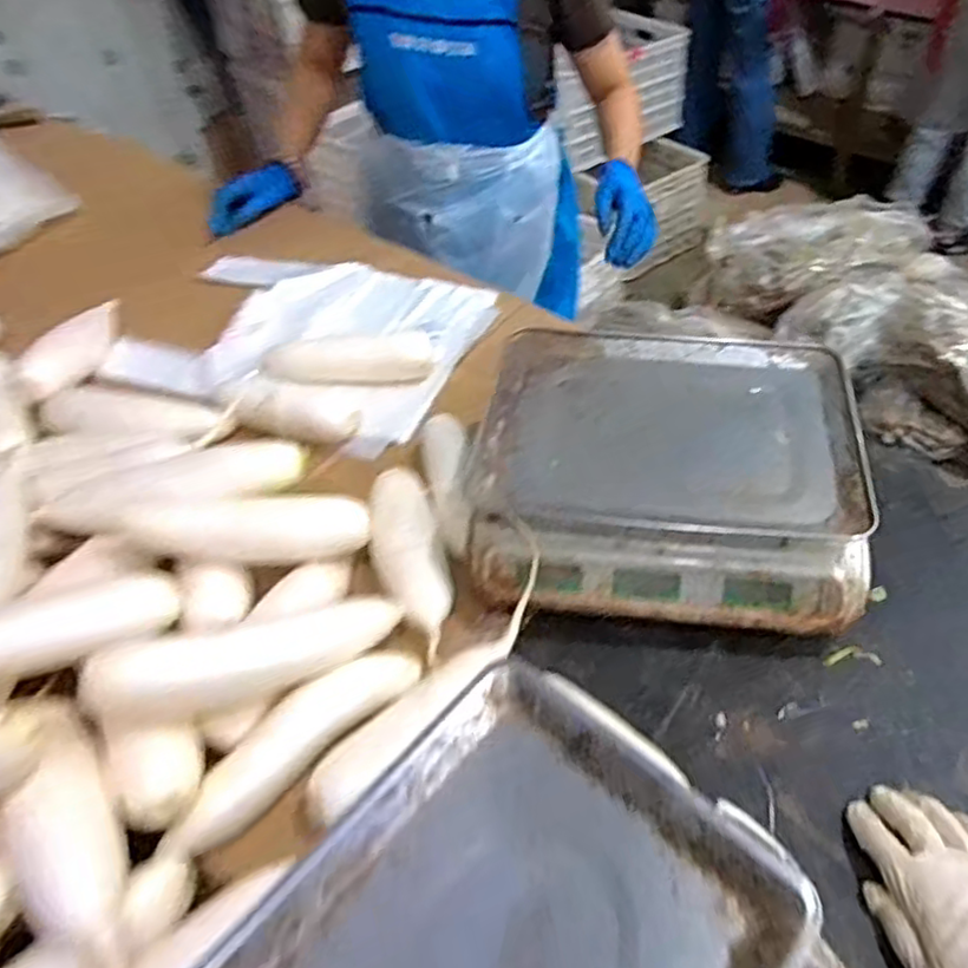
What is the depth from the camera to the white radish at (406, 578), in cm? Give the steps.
Edge pixels: (381, 473), (434, 663)
True span across the line of sight ≈ 17.8 cm
Apparent span = √((434 - 381)² + (663 - 473)²) = 197 px
Focal length ≈ 750 px
Distance from the camera = focal length · true span / apparent span = 750 · 17.8 / 197 = 67.8 cm
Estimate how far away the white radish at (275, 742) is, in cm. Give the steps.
Edge pixels: (170, 851), (399, 651)
True span across the line of sight ≈ 24.0 cm
Apparent span = √((399 - 170)² + (851 - 651)²) = 304 px
Distance from the camera = focal length · true span / apparent span = 750 · 24.0 / 304 = 59.2 cm
